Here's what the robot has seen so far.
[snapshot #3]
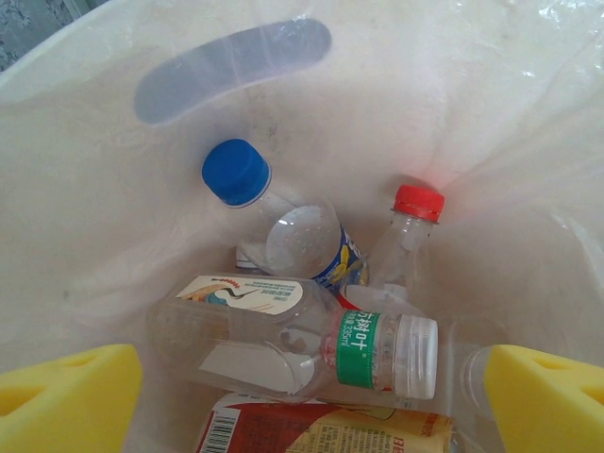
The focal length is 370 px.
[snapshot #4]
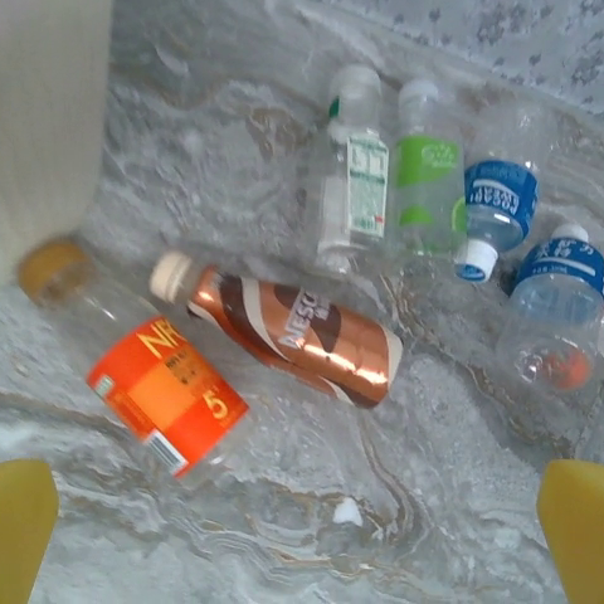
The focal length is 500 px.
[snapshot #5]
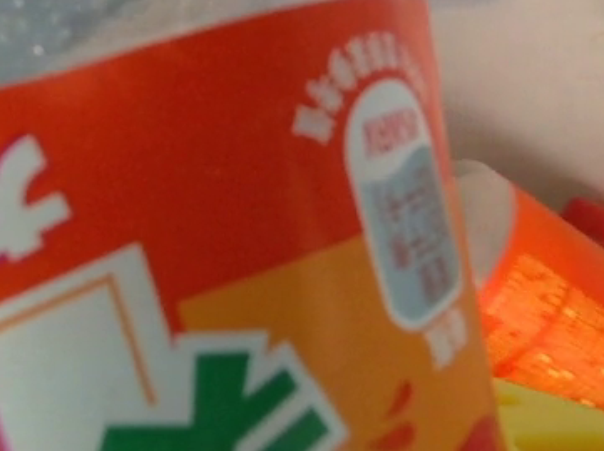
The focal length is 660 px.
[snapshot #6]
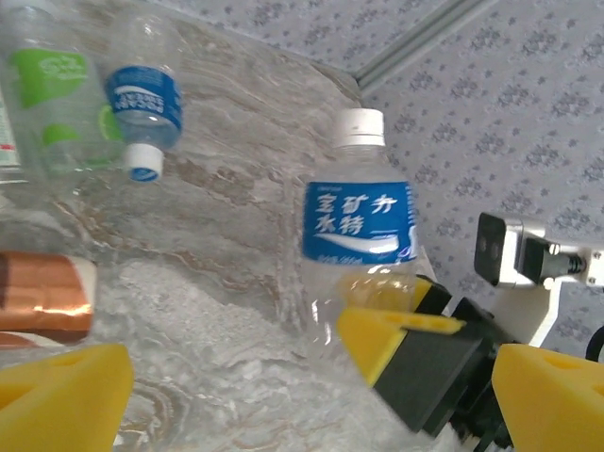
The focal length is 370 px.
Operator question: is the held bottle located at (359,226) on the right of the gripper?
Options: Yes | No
Yes
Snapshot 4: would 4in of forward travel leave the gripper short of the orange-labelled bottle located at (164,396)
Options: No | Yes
Yes
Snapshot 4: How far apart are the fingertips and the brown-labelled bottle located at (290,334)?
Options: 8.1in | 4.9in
8.1in
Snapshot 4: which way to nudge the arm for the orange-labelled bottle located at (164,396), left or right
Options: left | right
left
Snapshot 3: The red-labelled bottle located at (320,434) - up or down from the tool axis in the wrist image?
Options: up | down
down
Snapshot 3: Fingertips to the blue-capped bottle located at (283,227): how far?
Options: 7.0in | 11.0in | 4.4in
7.0in
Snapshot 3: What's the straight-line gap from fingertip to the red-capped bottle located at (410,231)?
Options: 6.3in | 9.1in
6.3in
